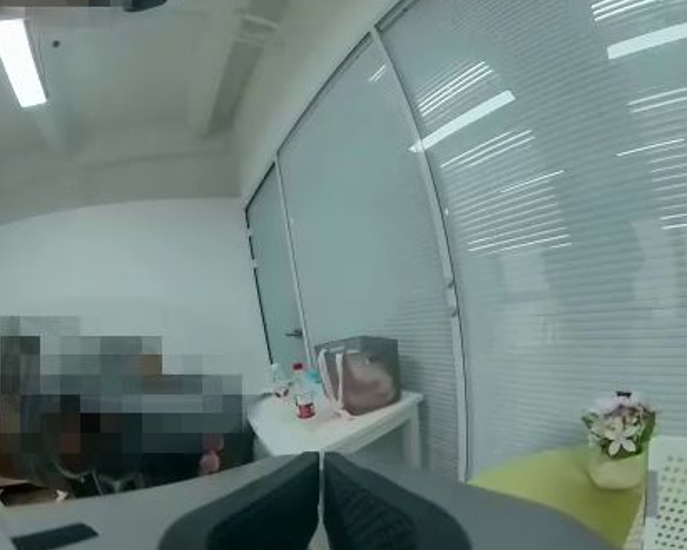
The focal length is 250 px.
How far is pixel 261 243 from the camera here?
2.24m

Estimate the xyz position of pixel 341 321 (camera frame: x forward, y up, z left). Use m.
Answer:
(1.340, -0.250, 0.007)

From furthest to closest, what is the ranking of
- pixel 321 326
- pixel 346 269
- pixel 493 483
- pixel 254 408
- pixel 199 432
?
pixel 321 326 > pixel 346 269 > pixel 254 408 > pixel 493 483 > pixel 199 432

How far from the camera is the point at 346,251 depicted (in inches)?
50.23

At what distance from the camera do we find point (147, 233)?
6.582 ft

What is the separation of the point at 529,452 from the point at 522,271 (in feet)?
1.89

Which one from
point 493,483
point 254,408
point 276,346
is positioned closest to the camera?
point 493,483

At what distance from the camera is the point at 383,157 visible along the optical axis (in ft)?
3.43

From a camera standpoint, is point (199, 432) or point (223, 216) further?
point (223, 216)

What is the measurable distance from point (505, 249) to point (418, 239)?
312 millimetres

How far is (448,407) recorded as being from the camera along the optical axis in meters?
0.83

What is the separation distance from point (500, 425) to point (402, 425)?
37.5 cm

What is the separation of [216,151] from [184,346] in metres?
2.13

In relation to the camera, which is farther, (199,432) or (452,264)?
(452,264)

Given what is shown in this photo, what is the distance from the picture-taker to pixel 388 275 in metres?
1.06

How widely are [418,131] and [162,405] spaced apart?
3.515 ft

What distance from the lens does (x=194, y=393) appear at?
0.12 meters

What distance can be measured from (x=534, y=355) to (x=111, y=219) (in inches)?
120.05

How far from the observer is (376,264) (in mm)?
1115

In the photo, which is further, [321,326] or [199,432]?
[321,326]

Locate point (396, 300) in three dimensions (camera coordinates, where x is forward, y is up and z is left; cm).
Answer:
(103.3, -10.0, -22.1)

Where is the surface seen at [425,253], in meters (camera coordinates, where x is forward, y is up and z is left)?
(0.918, 0.083, -0.297)

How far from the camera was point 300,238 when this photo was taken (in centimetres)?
164.4
